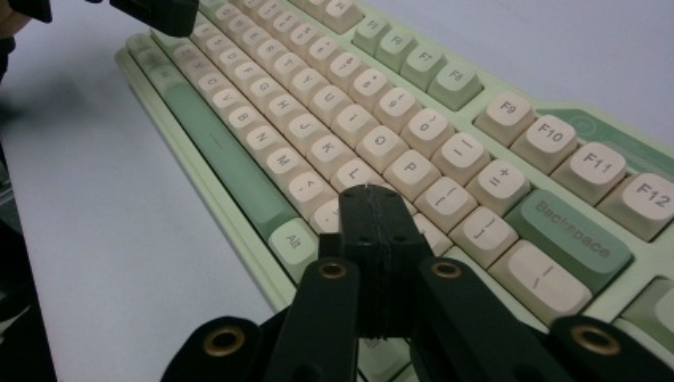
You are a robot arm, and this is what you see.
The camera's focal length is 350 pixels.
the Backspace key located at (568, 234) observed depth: 4.6 inches.
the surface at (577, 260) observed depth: 4.4 inches.
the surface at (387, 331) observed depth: 2.9 inches.
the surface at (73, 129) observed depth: 9.4 inches.
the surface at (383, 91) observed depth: 6.5 inches.
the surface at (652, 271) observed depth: 4.4 inches.
